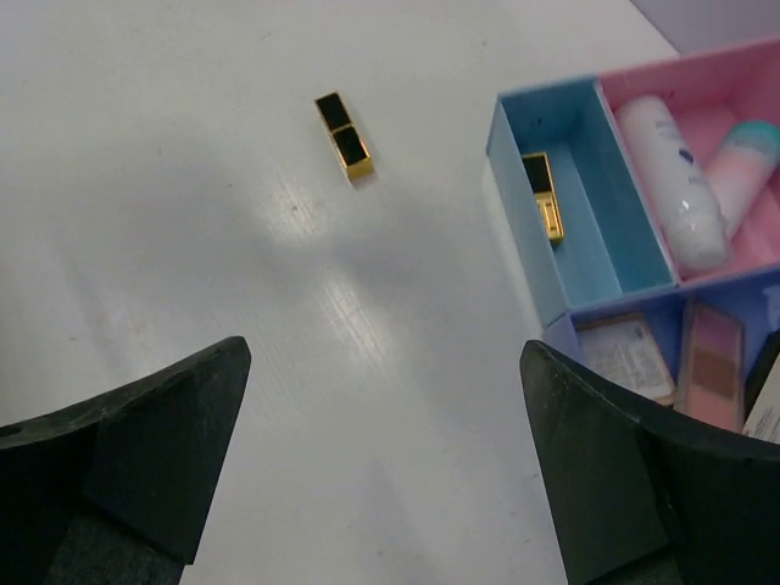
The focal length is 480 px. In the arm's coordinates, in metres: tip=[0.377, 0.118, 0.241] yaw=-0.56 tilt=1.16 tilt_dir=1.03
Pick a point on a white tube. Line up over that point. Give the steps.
White tube: at (684, 201)
Spot straight below the gripper: (405, 399)
Error right in the picture ≈ 0.187 m
Error up in the picture ≈ 0.121 m
Picture right, in the arm's axes = (cos(yaw), sin(yaw)) = (cos(-0.56), sin(-0.56)) = (0.847, -0.531)
Picture up, in the arm's axes = (-sin(yaw), cos(yaw)) = (0.531, 0.847)
Move = error right × picture right + error up × picture up = 0.187 × (0.847, -0.531) + 0.121 × (0.531, 0.847) = (0.223, 0.003) m
Target = tip + move = (0.377, 0.118) + (0.223, 0.003) = (0.600, 0.121) m
Length of the move = √(0.223² + 0.003²) = 0.223 m
Lined up before moving (within 0.02 m)? 0.223 ≥ 0.02, so no
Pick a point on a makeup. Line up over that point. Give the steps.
Makeup: at (711, 390)
Spot straight below the gripper: (405, 399)
Error right in the picture ≈ 0.212 m
Error up in the picture ≈ 0.003 m
Picture right, in the arm's axes = (cos(yaw), sin(yaw)) = (cos(-0.56), sin(-0.56)) = (0.847, -0.531)
Picture up, in the arm's axes = (-sin(yaw), cos(yaw)) = (0.531, 0.847)
Move = error right × picture right + error up × picture up = 0.212 × (0.847, -0.531) + 0.003 × (0.531, 0.847) = (0.181, -0.110) m
Target = tip + move = (0.377, 0.118) + (0.181, -0.110) = (0.558, 0.008) m
Length of the move = √(0.181² + (-0.110)²) = 0.212 m
Lined up before moving (within 0.02 m)? 0.212 ≥ 0.02, so no
